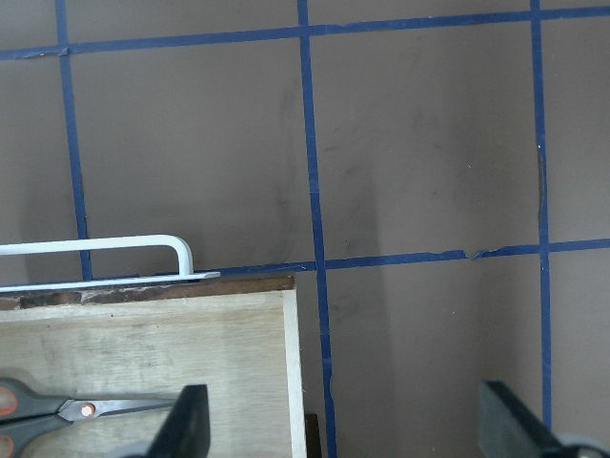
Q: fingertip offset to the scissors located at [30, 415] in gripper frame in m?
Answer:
left by 0.233, down by 0.107, forward by 0.182
